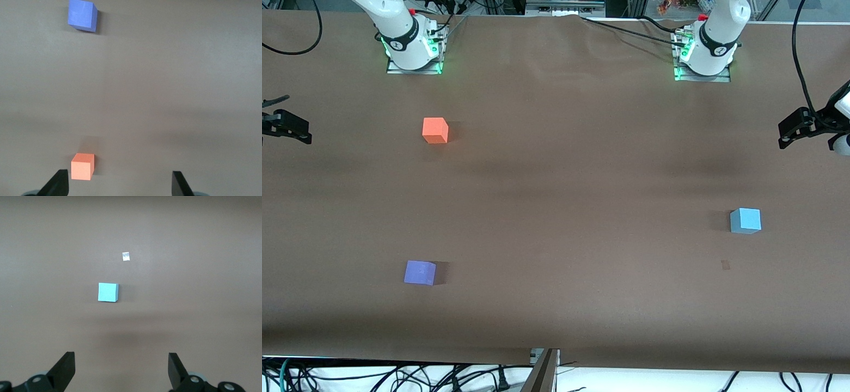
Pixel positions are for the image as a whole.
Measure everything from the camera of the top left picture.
To point directly at the purple block @ <82, 15>, which way does the arm need to shift in the wrist camera view, upward or downward?
A: up B: down
A
How far would my fingertips travel in a straight line to get to the orange block @ <82, 166>?
A: 0.09 meters B: 0.25 meters C: 0.43 meters D: 0.15 meters
C
What's the forward offset of the purple block @ <82, 15> from the fingertips along the tool axis?
A: 0.07 meters B: 0.15 meters C: 0.69 meters D: 0.32 meters
D
Which way should I jog the tool to line it up with the purple block @ <82, 15>, left or right?
A: right B: left
B
